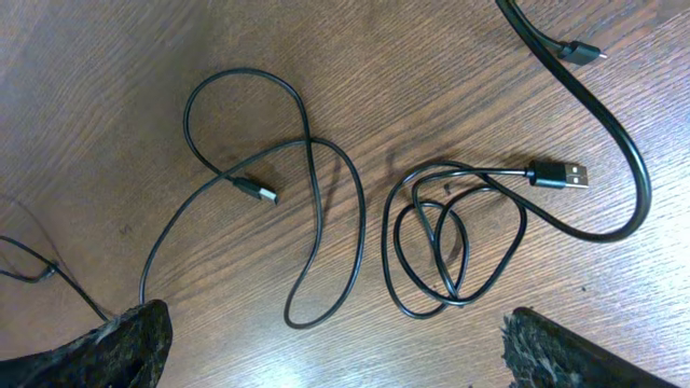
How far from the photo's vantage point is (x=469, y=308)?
22.6 centimetres

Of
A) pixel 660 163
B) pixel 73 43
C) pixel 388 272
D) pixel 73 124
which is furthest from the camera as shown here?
pixel 73 124

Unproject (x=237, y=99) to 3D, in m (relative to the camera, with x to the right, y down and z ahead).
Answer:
(-0.074, -0.067, 0.248)

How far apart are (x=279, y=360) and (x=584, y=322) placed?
0.22 m

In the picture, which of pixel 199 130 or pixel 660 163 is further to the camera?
pixel 199 130

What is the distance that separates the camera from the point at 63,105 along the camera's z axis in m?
0.31

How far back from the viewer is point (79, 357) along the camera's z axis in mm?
63

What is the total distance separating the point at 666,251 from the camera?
0.18m

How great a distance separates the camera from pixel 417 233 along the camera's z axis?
0.23 metres

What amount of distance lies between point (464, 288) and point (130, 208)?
0.28 meters

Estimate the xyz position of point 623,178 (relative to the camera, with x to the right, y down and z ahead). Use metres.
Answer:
(0.148, -0.008, 0.183)

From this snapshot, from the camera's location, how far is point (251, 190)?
25.3 centimetres

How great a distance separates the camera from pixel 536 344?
0.08m

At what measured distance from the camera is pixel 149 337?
8.4 centimetres

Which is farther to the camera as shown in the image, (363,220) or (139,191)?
(139,191)

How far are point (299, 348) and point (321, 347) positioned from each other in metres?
0.02

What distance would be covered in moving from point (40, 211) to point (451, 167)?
0.40 m
